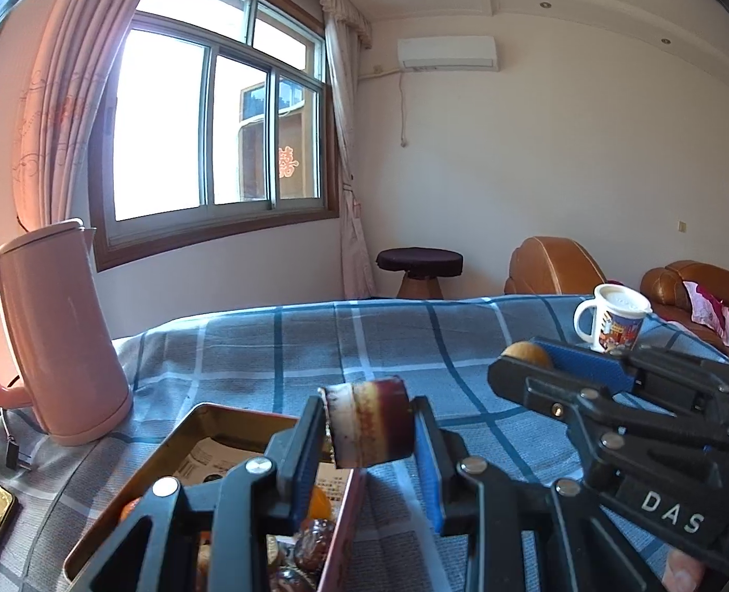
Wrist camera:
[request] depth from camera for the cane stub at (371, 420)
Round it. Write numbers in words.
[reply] Ten centimetres
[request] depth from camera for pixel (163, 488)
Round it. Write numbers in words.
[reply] Six centimetres
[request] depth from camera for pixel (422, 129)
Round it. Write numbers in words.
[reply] Two hundred twenty-nine centimetres
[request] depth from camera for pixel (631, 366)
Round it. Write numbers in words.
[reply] Ten centimetres
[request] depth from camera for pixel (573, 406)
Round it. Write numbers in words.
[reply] Nine centimetres
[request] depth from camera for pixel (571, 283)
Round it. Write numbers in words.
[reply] One hundred twelve centimetres
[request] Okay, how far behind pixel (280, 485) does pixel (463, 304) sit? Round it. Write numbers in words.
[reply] Thirty-eight centimetres
